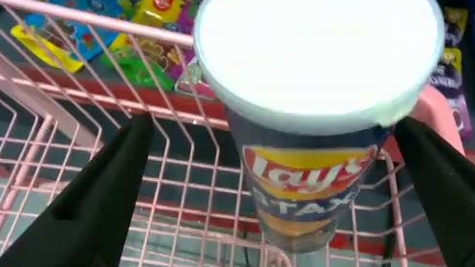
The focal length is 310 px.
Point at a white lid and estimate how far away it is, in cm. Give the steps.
Location: (320, 32)
Edges: (195, 47), (442, 47)
Apparent size = 442 − 195 = 247 px
Actual size ≈ 7.1 cm
Depth = focal length × actual size ÷ apparent size = 310 × 7.1 ÷ 247 = 8.9 cm
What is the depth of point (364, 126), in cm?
8.5
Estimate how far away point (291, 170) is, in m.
0.106
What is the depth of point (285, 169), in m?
0.106
